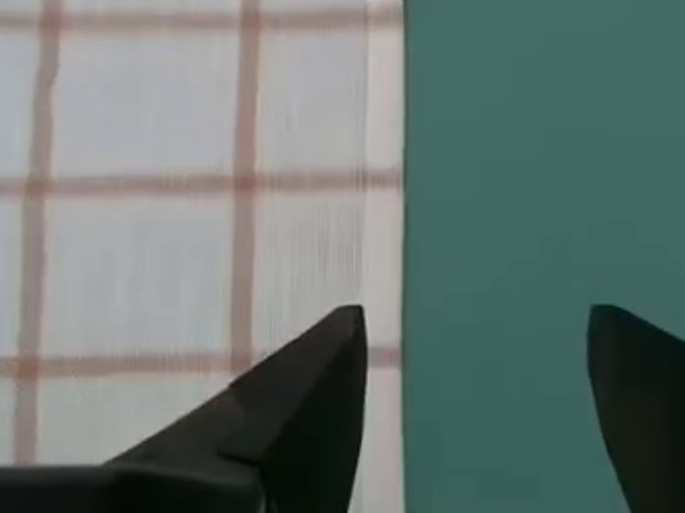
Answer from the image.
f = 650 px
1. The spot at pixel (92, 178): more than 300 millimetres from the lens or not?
No
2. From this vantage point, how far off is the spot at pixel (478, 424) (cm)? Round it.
21 centimetres
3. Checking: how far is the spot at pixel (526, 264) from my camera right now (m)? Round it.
0.21 metres
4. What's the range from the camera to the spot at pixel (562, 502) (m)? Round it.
0.20 metres
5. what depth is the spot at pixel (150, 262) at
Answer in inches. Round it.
8 inches
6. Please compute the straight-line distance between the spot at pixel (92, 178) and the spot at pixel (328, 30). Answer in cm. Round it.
9 centimetres
